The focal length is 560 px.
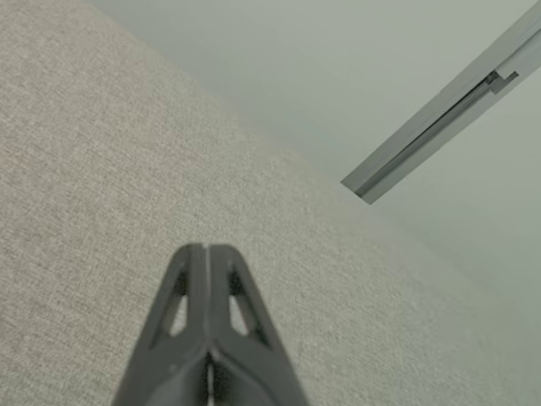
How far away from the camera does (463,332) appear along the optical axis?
1.402ft

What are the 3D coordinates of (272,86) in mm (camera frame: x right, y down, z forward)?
(3, -154, 753)

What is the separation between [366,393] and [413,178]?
586mm

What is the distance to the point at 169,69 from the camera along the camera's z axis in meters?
0.422

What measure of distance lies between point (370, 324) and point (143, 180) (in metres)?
0.160

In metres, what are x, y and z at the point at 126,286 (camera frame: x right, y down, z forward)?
(-0.060, 0.035, 0.229)

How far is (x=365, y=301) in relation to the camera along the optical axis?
35.4 centimetres

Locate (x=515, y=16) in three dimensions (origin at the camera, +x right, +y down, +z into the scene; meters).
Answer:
(0.294, -0.224, 0.701)

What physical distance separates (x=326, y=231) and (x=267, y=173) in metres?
0.057

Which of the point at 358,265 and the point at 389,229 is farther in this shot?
the point at 389,229

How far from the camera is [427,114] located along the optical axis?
2.536ft

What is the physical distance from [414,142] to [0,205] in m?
0.668

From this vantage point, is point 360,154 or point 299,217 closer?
point 299,217

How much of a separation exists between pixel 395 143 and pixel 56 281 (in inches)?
25.81

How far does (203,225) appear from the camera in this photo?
0.293m

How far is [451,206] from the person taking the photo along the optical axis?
85.9cm

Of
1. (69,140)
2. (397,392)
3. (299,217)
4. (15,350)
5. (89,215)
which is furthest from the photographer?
(299,217)

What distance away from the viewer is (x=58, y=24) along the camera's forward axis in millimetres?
353

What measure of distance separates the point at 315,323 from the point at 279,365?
0.227 m

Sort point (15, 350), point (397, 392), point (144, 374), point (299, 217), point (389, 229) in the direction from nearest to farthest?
1. point (144, 374)
2. point (15, 350)
3. point (397, 392)
4. point (299, 217)
5. point (389, 229)

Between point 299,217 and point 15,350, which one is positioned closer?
point 15,350

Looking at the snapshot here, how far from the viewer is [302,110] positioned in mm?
773

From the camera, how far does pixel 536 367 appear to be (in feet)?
1.609
